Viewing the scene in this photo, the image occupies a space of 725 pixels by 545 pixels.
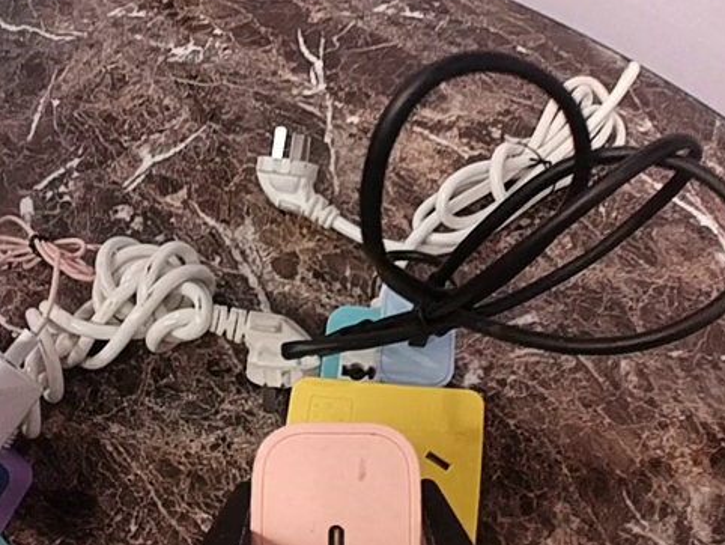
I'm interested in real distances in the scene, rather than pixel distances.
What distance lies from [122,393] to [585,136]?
0.237 metres

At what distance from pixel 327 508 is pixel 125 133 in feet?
1.064

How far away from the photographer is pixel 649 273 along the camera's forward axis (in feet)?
0.926

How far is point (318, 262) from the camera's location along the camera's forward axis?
0.917 ft

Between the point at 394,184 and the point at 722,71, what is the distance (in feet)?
1.081

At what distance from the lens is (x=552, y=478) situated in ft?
0.743

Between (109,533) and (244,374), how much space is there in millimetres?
106

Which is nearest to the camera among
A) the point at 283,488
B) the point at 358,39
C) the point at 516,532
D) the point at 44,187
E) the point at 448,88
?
the point at 283,488

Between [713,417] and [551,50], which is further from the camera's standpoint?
[551,50]

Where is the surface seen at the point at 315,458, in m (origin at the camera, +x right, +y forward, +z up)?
(-0.007, 0.080, -0.030)

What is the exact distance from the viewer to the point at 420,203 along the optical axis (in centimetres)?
30.1

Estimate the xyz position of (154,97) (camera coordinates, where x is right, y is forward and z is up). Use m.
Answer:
(-0.153, 0.342, 0.128)

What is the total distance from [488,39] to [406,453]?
0.386 metres

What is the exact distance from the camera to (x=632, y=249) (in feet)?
0.953

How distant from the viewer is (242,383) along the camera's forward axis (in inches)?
9.67

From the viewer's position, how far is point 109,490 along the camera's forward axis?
0.705ft

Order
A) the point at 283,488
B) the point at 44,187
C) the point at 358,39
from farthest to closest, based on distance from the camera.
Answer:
1. the point at 358,39
2. the point at 44,187
3. the point at 283,488

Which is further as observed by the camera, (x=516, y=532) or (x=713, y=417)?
(x=713, y=417)

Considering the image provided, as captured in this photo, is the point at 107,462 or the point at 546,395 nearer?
the point at 107,462

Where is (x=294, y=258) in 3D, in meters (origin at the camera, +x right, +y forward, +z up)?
(-0.037, 0.280, 0.008)

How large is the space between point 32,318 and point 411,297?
18.9cm

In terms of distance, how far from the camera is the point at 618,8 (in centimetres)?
38.2

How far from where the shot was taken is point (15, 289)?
26.4 centimetres
